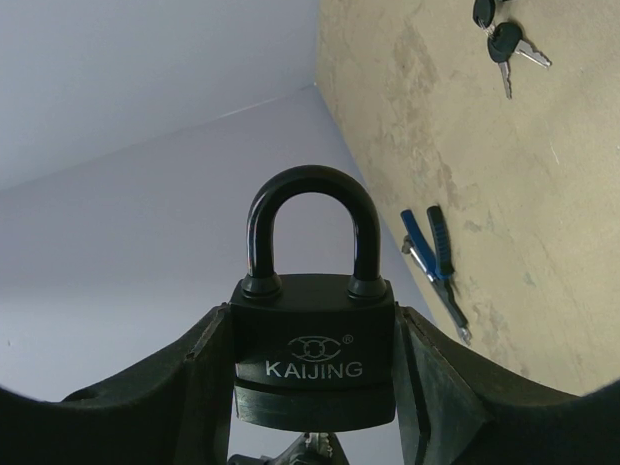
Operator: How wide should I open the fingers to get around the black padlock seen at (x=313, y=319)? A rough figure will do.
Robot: 52mm
